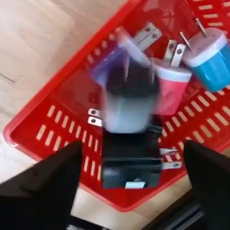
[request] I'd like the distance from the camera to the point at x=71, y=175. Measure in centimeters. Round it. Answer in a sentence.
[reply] From where the picture was taken, the point at x=71, y=175 is about 9 cm away.
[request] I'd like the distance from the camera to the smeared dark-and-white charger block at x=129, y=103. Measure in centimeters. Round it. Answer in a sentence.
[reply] From where the picture was taken, the smeared dark-and-white charger block at x=129, y=103 is about 11 cm away.
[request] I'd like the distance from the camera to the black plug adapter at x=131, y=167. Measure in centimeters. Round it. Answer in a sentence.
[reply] From where the picture was taken, the black plug adapter at x=131, y=167 is about 12 cm away.
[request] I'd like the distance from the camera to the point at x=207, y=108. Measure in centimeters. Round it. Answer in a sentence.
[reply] From where the picture was taken, the point at x=207, y=108 is about 17 cm away.
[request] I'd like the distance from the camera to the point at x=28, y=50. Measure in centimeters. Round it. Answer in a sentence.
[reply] From where the picture was taken, the point at x=28, y=50 is about 15 cm away.
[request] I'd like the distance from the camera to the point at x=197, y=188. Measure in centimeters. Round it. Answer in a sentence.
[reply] From where the picture was taken, the point at x=197, y=188 is about 9 cm away.
